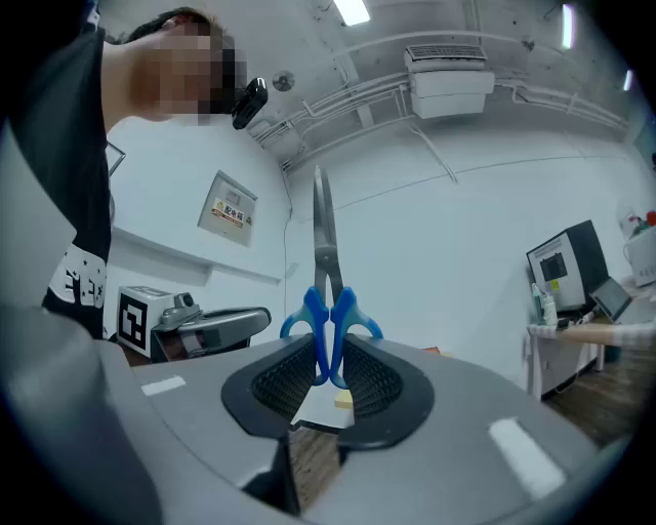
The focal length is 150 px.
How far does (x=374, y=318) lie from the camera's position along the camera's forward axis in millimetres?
1113

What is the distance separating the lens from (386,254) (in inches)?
47.85

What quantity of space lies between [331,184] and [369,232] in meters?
0.793

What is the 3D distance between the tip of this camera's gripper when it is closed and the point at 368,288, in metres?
1.155

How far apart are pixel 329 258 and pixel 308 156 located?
7.244 ft

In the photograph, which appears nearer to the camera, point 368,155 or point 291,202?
point 368,155

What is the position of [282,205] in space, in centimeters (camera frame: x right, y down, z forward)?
(-56.5, -63.5, 172.5)

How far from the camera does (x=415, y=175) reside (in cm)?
128.5

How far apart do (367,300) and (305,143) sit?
1.959m

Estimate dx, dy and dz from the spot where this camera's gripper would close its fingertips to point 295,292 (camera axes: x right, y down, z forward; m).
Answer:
(-0.331, 0.274, 1.365)

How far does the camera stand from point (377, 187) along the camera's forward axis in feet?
4.681

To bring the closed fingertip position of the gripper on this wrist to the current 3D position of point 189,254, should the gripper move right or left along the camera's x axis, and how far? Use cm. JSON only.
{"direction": "left", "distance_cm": 86.4}

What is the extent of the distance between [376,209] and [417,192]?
1.365 feet

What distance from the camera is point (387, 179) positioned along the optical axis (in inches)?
55.04

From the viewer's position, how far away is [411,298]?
104.1 cm

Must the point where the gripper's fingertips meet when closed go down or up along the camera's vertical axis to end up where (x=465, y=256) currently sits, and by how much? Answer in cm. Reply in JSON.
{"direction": "up", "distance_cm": 7.2}

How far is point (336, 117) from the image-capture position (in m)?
1.539

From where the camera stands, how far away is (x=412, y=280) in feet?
3.528

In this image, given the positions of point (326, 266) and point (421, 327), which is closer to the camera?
point (326, 266)

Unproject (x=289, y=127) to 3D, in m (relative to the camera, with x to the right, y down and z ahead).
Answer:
(-0.471, -1.526, 1.442)

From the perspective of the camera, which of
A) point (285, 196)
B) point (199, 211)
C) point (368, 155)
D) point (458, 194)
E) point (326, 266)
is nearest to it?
point (326, 266)

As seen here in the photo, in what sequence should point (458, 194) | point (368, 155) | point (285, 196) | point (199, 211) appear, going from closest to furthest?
point (199, 211) → point (458, 194) → point (368, 155) → point (285, 196)

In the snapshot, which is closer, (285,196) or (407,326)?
(407,326)

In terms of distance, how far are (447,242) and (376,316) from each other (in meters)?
0.794

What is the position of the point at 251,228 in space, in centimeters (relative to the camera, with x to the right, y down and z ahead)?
(-70.3, -27.9, 128.1)

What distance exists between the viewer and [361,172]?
61.28 inches

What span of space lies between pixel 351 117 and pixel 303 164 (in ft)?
2.929
